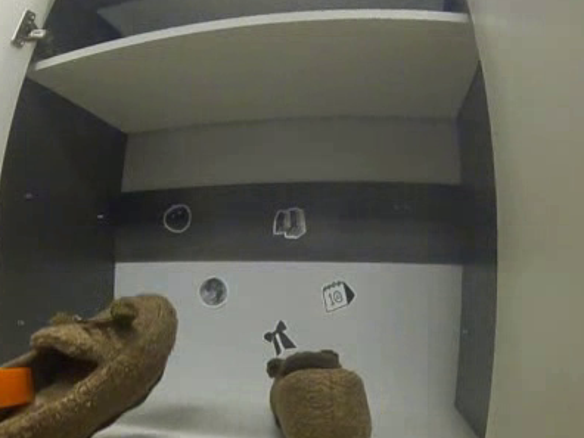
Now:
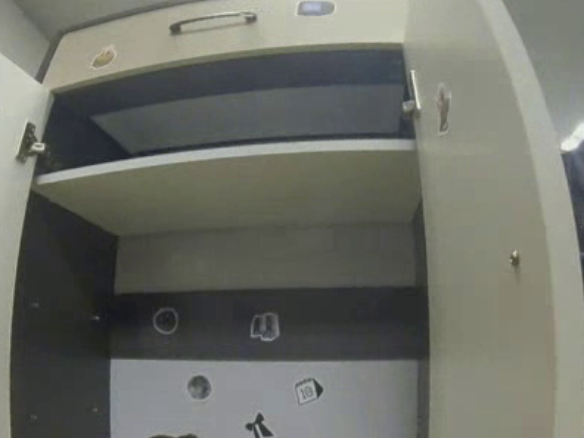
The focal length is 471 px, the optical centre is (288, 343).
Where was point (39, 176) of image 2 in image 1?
[36, 61]
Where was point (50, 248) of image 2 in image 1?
[47, 137]
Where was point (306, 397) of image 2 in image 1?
[334, 303]
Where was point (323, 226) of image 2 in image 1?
[356, 119]
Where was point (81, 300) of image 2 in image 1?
[83, 195]
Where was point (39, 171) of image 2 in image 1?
[37, 57]
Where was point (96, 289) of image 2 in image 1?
[100, 187]
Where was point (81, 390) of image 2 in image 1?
[80, 294]
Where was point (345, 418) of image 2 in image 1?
[380, 327]
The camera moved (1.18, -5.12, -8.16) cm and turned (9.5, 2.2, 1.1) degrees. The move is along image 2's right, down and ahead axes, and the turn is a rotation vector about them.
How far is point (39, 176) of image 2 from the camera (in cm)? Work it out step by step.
Match in image 1: (36, 61)
Lens distortion: too large to triangulate
Depth by eye ≈ 53.8 cm
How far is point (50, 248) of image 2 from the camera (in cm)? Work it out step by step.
Match in image 1: (47, 137)
Lens distortion: too large to triangulate
Depth by eye ≈ 61.0 cm
